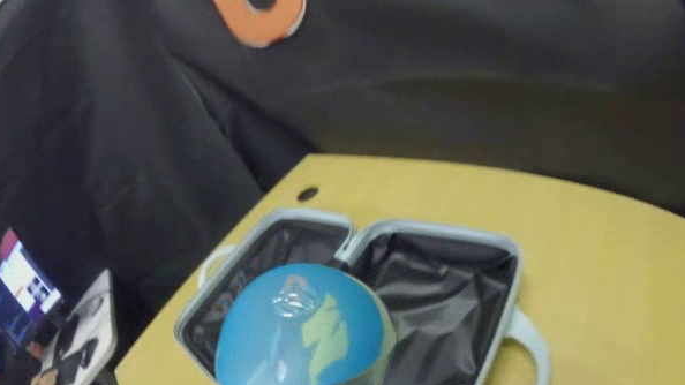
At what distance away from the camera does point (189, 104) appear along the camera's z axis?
0.661 meters

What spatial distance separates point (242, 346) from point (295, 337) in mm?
12

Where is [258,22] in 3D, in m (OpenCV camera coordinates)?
(-0.121, -0.321, 0.548)

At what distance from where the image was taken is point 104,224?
0.880m

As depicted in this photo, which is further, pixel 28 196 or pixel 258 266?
pixel 28 196

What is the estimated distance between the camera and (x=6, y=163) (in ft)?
2.343

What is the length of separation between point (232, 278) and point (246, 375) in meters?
0.506

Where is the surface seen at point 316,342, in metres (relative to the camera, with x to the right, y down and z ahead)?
(-0.005, 0.031, 0.065)

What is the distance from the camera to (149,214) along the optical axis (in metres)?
0.859

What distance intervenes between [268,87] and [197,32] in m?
0.170

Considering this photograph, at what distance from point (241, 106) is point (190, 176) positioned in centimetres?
22.5

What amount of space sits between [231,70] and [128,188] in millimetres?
420

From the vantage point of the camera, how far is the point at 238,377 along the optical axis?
0.063 metres

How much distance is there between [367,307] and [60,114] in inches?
34.11

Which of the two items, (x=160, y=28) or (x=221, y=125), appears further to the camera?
(x=221, y=125)

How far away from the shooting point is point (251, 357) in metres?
0.064

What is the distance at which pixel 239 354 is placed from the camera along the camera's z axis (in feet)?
0.217

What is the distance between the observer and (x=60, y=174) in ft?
2.480

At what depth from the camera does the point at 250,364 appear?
63mm

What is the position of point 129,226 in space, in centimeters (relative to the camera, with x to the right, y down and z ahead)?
(-55.3, 7.0, 88.5)

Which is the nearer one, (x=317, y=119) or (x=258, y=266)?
(x=258, y=266)
